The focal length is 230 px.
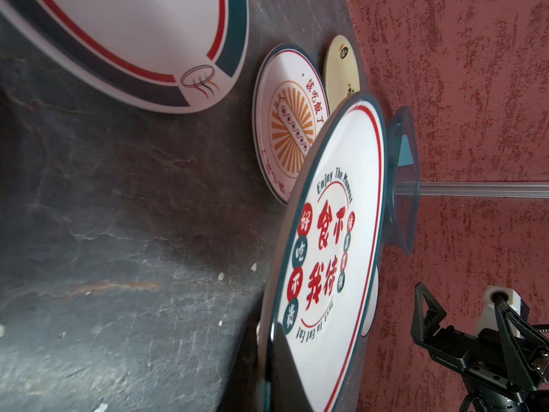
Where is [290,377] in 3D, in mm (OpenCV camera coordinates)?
(4, 46, 67)

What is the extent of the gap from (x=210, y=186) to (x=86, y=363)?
14.1 cm

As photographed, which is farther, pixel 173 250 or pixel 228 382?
pixel 173 250

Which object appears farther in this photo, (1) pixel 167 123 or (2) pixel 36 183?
(1) pixel 167 123

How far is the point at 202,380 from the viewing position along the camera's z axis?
0.21m

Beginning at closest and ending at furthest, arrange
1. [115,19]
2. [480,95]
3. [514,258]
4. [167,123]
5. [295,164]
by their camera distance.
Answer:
[115,19] → [167,123] → [295,164] → [480,95] → [514,258]

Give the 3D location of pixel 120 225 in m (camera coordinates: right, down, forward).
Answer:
(-0.103, 0.012, 0.150)

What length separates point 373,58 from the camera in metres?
0.54

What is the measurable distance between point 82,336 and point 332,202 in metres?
0.18

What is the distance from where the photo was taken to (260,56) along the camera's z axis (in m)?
0.25

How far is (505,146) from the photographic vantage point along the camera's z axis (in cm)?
62.9

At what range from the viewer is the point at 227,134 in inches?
8.66

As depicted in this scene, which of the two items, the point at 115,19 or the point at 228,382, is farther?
the point at 115,19

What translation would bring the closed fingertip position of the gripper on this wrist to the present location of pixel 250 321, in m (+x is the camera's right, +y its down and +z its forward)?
(-0.022, 0.072, 0.168)

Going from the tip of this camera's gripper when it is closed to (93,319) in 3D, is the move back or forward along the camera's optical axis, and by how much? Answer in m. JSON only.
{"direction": "forward", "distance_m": 0.046}

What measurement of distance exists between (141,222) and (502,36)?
0.64 meters

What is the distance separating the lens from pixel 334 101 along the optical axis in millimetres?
400

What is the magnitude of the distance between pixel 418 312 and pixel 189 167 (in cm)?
38.5

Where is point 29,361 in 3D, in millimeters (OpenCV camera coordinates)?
(-132, 78, 118)

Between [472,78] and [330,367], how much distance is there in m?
0.62

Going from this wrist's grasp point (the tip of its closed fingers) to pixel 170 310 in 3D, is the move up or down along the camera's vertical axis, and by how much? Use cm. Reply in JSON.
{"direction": "down", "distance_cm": 2.8}

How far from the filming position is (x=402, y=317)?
742 mm

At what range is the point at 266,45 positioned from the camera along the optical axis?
258 mm

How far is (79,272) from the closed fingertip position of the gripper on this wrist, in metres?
0.12

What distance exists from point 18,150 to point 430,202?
1.00 m

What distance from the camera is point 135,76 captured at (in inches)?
5.66

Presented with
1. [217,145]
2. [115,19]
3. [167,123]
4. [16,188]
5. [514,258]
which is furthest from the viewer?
[514,258]
